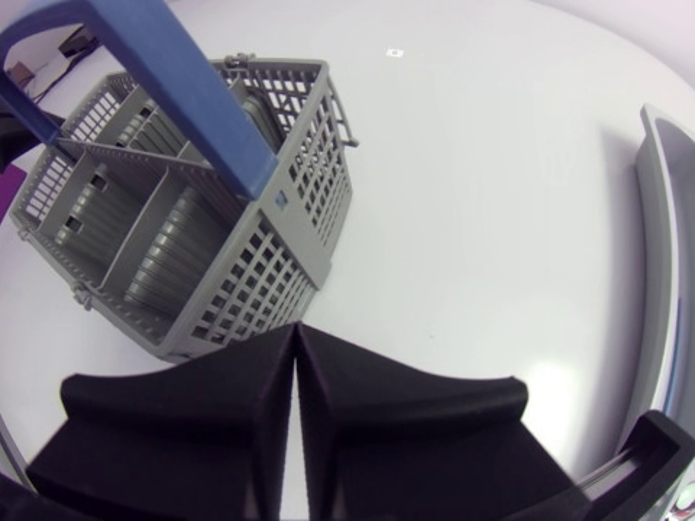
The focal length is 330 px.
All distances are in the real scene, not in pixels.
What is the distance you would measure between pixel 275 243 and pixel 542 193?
0.21 m

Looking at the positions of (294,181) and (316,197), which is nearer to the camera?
(294,181)

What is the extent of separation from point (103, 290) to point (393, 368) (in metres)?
0.14

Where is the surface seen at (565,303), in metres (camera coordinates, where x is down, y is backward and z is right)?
(0.031, -0.193, 0.154)

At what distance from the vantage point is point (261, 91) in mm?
165

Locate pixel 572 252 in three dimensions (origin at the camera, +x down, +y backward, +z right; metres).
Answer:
(-0.003, -0.204, 0.169)

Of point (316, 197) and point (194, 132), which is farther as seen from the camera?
point (316, 197)

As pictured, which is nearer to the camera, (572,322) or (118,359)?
(572,322)

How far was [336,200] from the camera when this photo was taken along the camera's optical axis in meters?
0.20

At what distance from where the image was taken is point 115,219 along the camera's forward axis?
0.20 meters

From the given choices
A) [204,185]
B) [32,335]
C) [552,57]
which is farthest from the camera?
[552,57]

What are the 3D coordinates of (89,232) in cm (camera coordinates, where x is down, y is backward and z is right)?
(-1.9, -18.6, -18.7)

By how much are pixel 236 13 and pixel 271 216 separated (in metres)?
0.52

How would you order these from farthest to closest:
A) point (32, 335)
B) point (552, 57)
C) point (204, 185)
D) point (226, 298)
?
point (552, 57), point (32, 335), point (204, 185), point (226, 298)

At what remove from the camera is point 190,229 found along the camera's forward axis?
0.16 meters

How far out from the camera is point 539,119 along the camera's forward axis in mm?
252

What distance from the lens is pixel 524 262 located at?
208 millimetres

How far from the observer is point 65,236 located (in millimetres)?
172

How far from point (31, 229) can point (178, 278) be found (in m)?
0.12

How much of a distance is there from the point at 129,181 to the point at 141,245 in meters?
0.07

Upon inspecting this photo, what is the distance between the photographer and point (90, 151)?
0.17 meters

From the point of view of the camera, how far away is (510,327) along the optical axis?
0.19 m

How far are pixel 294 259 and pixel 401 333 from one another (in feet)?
0.29
